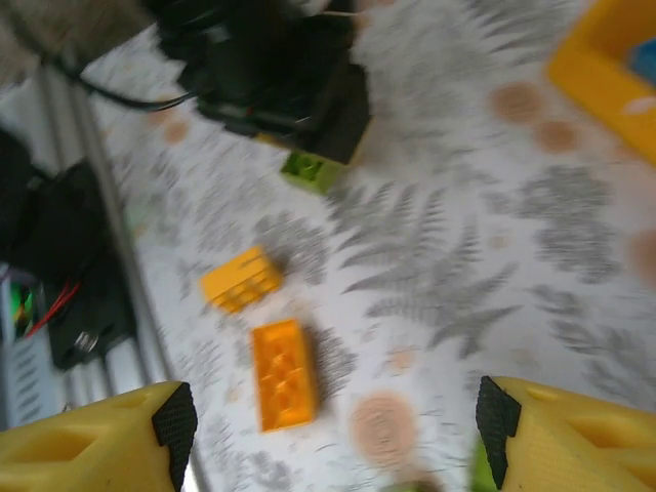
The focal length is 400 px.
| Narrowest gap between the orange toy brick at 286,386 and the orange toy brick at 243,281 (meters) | 0.024 |
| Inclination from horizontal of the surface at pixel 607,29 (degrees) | 87 |
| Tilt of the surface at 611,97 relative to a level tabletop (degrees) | 48 |
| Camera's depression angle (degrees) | 62 |
